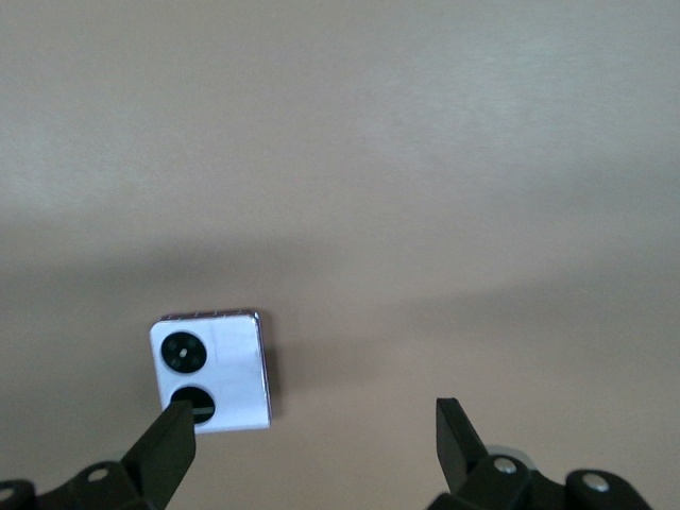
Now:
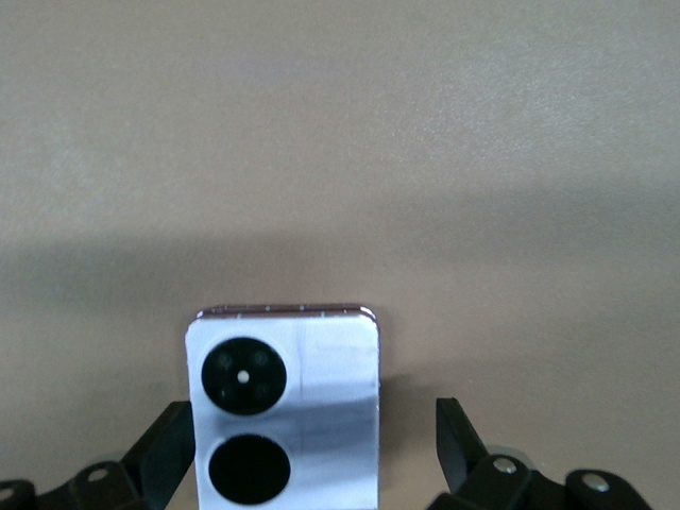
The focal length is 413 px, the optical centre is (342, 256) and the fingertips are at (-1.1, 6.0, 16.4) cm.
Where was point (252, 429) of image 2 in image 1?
[191, 381]
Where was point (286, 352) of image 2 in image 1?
[205, 338]
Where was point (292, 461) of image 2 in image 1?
[215, 398]
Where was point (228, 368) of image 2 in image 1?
[174, 348]
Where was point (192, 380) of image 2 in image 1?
[155, 357]
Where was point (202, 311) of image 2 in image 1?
[161, 317]
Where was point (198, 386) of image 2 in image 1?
[158, 360]
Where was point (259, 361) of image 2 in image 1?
[191, 344]
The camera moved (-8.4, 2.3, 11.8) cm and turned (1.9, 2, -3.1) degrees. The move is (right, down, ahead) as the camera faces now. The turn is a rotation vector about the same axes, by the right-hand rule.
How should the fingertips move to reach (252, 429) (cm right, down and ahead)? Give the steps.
Same point in image 1: (191, 381)
Lens distortion: small
With the camera's turn undone = (191, 381) rotated by (-1.9, -2, 3.1) degrees = (166, 389)
Disparity in x = 166 - 252 = -86 px
Pixels from centre = 166 - 342 = -176 px
Depth = (focal length · move right - pixels from centre · move ahead) / disparity = (413 · (-8.4) - (-176) · 11.8) / (-86) = (-3469.2 - (-2076.8)) / (-86) = -1392.4 / (-86) = 16.2 cm
Right of the camera = (x - centre x) · depth / focal length = (252 - 342) · 16.2 / 413 = -3.5 cm
Down from the camera = (y - centre y) · depth / focal length = (429 - 256) · 16.2 / 413 = 6.8 cm
From the fingertips = (right, down, depth) - fingertips = (-3.5, 6.8, 16.2) - (-1.1, 6.0, 16.4) = (-2.4, 0.8, -0.2) cm
If I closed now, would that point be between the fingertips? maybe
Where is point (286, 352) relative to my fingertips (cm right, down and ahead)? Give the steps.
Same point in image 1: (205, 338)
Lens distortion: small
With the camera's turn undone = (205, 338) rotated by (-1.9, -2, 3.1) degrees = (183, 345)
Disparity in x = 183 - 286 = -103 px
Pixels from centre = 183 - 342 = -159 px
Depth = (focal length · move right - pixels from centre · move ahead) / disparity = (413 · (-8.4) - (-159) · 11.8) / (-103) = (-3469.2 - (-1876.2)) / (-103) = -1593 / (-103) = 15.5 cm
Right of the camera = (x - centre x) · depth / focal length = (286 - 342) · 15.5 / 413 = -2.1 cm
Down from the camera = (y - centre y) · depth / focal length = (352 - 256) · 15.5 / 413 = 3.6 cm
From the fingertips = (right, down, depth) - fingertips = (-2.1, 3.6, 15.5) - (-1.1, 6.0, 16.4) = (-1.0, -2.4, -0.9) cm
If I closed now, would that point be between the fingertips? no
